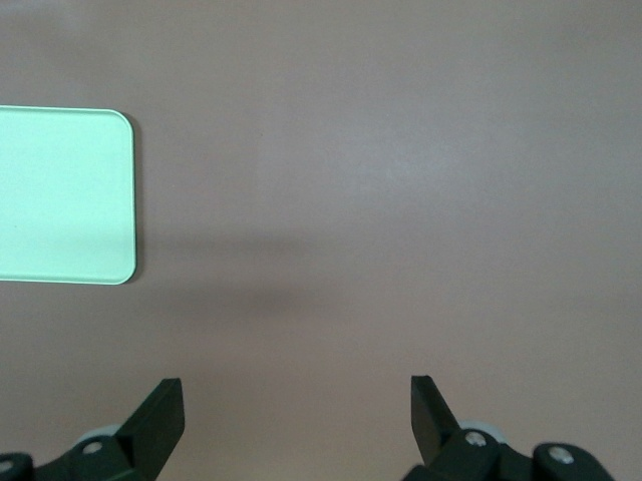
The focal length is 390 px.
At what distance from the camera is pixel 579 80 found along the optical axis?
0.56m

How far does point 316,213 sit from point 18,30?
1.684 feet

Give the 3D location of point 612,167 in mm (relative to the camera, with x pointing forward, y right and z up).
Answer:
(578, 435, 112)

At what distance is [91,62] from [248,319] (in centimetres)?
45.2

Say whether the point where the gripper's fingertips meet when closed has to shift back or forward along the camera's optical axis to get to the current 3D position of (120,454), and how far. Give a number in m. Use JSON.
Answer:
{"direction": "back", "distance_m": 0.062}

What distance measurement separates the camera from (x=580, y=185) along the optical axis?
583 mm

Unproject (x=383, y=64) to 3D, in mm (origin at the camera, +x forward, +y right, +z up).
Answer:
(566, 88, 260)

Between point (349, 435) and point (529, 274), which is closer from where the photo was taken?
point (529, 274)

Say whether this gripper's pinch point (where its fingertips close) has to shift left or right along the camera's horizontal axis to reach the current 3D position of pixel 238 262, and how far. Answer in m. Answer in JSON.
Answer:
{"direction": "left", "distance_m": 0.122}

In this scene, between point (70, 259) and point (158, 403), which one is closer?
point (158, 403)

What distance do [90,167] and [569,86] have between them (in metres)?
0.73

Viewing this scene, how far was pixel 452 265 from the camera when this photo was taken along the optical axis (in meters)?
0.60

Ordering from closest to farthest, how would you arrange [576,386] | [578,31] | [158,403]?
[158,403] < [578,31] < [576,386]

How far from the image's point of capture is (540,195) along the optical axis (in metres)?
0.59

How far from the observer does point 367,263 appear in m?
0.60

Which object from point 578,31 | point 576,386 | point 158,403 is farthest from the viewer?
point 576,386

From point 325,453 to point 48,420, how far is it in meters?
0.47

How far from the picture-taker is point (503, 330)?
613mm

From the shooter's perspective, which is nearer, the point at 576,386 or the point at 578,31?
the point at 578,31

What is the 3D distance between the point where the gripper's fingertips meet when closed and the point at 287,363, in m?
0.48

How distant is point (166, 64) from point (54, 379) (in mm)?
539

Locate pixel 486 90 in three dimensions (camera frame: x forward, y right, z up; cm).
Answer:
(56.8, 23.9, 22.3)

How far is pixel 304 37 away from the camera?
1.846 feet

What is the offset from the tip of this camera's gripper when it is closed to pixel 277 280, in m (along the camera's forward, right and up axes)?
(0.445, -0.061, 0.000)

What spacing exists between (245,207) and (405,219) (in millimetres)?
246

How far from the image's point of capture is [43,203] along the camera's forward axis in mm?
596

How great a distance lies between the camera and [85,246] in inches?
23.76
